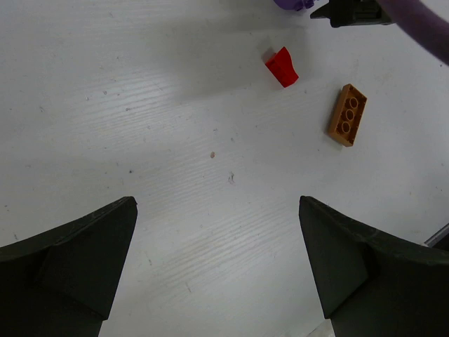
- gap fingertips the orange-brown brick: 21.9 cm
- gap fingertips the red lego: 17.3 cm
